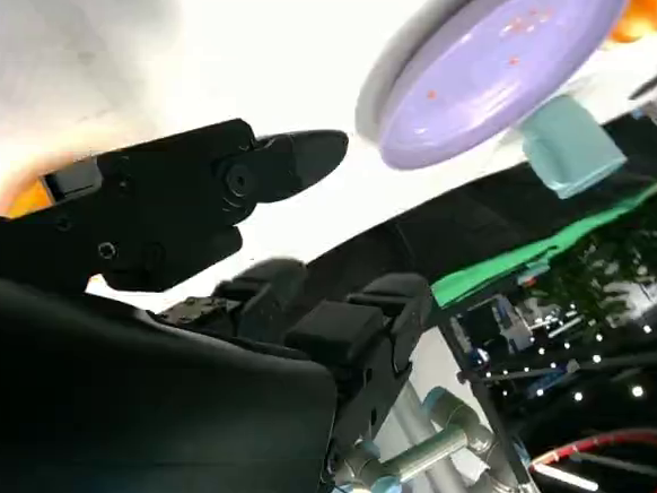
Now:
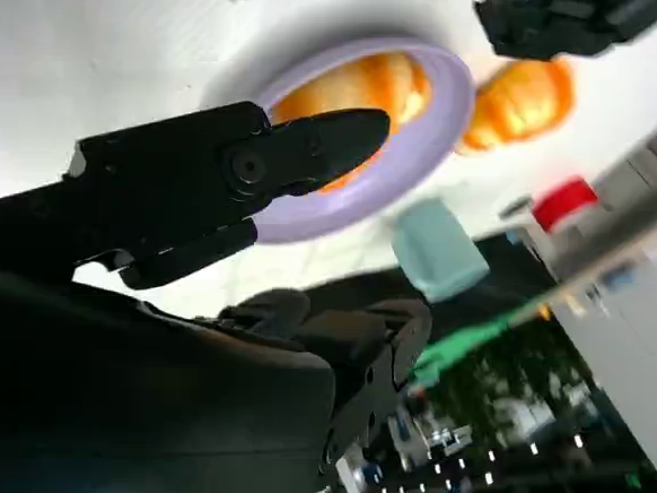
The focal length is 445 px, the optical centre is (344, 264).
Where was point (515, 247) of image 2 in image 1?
[639, 122]
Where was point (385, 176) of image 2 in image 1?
[524, 86]
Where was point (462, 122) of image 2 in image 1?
[613, 21]
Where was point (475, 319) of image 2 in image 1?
[594, 206]
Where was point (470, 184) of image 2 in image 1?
[604, 73]
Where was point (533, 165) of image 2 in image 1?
out of view
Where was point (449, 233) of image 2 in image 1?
[584, 131]
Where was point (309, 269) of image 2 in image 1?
[439, 180]
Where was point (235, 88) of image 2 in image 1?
[407, 40]
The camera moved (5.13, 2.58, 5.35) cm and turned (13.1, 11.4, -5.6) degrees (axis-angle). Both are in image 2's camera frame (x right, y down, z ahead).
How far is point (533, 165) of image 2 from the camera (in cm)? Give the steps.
In image 1: out of view, so can't triangulate
Depth ≈ 55.4 cm
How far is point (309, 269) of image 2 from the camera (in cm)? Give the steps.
In image 1: (439, 180)
Lens distortion: small
Corrected for the turn = (439, 180) rotated by (-13.1, -11.4, 5.6) degrees = (351, 289)
Parallax in x = 351 − 309 = 42 px
Pixels from centre = 351 − 344 = 7 px
Depth = (focal length × move right − pixels from centre × move ahead) / parallax = (445 × 5.13 − 7 × 5.35) / 42 = (2282.85 − 37.45) / 42 = 2245.4 / 42 = 53.5 cm
